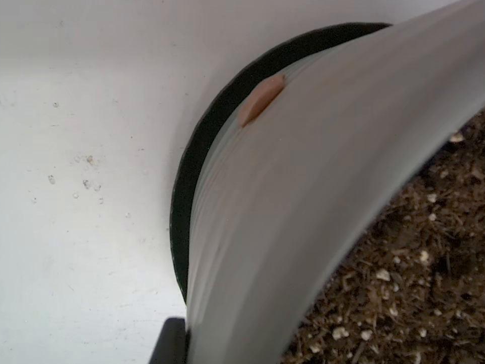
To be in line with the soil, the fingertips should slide 4.6 inches to the right.
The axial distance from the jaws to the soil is 1.3 inches.
